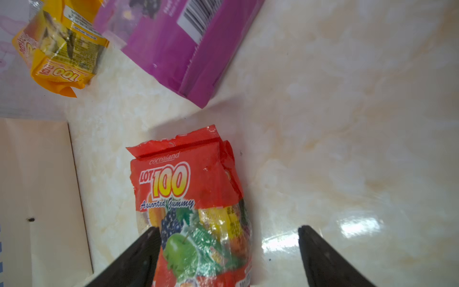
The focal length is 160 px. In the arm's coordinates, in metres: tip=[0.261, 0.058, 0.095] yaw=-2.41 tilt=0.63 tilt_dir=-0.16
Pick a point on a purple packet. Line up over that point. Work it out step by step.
Purple packet: at (180, 38)
Going straight down, the gripper lands at: (259, 196)
Offset right in the image ~ -0.039 m
Offset up in the image ~ 0.124 m
Image right, in the arm's axes = (cos(yaw), sin(yaw)) = (cos(-2.41), sin(-2.41)) = (-0.744, -0.668)
Image up, in the arm's axes = (-sin(yaw), cos(yaw)) = (0.668, -0.744)
Move = offset right * image right + offset up * image up = -0.039 * (-0.744, -0.668) + 0.124 * (0.668, -0.744) = (0.112, -0.066) m
Goal = tip + move = (0.261, 0.058) + (0.112, -0.066) = (0.373, -0.008) m
Distance to move = sqrt(0.112**2 + (-0.066)**2) = 0.130 m
Lined up before the move (within 0.02 m)? 0.130 >= 0.02, so no
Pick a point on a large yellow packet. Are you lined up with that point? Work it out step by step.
Large yellow packet: at (59, 45)
Going straight down, the gripper lands at: (259, 196)
Offset right in the image ~ -0.271 m
Offset up in the image ~ 0.185 m
Image right, in the arm's axes = (cos(yaw), sin(yaw)) = (cos(-2.41), sin(-2.41)) = (-0.744, -0.668)
Image up, in the arm's axes = (-sin(yaw), cos(yaw)) = (0.668, -0.744)
Move = offset right * image right + offset up * image up = -0.271 * (-0.744, -0.668) + 0.185 * (0.668, -0.744) = (0.325, 0.043) m
Goal = tip + move = (0.261, 0.058) + (0.325, 0.043) = (0.586, 0.101) m
Distance to move = sqrt(0.325**2 + 0.043**2) = 0.328 m
Lined up (within 0.02 m)? 0.328 >= 0.02, so no
